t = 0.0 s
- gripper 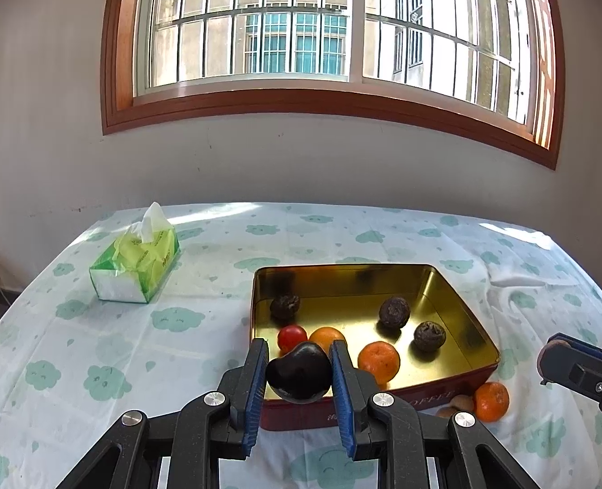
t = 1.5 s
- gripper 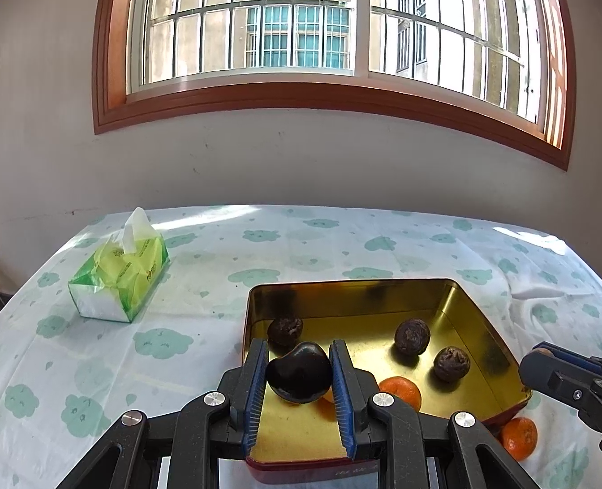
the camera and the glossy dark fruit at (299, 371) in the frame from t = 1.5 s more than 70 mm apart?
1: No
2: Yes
2: Yes
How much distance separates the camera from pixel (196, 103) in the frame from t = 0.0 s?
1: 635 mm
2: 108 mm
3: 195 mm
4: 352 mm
1: 635 mm
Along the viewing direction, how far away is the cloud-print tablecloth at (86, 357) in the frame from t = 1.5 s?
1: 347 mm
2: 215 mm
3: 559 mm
2: 215 mm
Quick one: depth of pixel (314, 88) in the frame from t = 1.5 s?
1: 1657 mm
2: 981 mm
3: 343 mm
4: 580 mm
4: 580 mm
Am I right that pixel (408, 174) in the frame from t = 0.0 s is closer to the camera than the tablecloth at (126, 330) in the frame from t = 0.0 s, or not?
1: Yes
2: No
2: No
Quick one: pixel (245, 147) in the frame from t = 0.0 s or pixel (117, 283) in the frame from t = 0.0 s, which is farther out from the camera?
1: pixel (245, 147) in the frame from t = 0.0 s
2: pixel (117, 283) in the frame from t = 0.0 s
1: pixel (245, 147) in the frame from t = 0.0 s
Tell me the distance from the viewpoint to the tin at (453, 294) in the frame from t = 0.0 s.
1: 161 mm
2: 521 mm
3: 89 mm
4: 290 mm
4: 290 mm
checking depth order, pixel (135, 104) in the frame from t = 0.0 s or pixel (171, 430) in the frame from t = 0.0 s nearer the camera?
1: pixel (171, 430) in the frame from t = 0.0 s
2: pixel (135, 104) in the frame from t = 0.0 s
1: pixel (171, 430) in the frame from t = 0.0 s
